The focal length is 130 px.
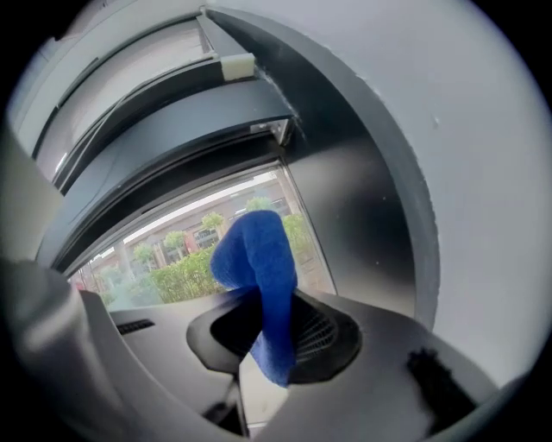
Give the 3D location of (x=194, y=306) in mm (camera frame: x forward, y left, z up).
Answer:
(61, 49, -50)

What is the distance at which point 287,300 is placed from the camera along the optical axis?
85 mm

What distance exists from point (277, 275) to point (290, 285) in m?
0.011

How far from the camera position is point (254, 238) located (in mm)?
99

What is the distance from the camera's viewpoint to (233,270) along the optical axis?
0.106 metres

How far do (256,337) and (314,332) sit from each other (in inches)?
1.94

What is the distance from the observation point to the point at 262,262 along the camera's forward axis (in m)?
0.093

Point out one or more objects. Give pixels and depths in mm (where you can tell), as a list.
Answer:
- cloth (257, 277): 92 mm
- glass (186, 251)

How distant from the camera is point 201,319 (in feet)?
0.169

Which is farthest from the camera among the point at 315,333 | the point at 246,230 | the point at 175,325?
the point at 246,230

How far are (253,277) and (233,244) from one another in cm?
3.2

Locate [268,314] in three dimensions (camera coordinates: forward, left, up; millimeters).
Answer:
(83, 7, -68)

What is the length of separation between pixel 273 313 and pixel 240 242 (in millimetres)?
61

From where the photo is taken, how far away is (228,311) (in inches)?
2.44

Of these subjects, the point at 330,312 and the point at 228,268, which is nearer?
the point at 330,312

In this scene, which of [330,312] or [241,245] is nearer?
[330,312]

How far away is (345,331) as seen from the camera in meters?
0.044

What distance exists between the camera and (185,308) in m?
0.057
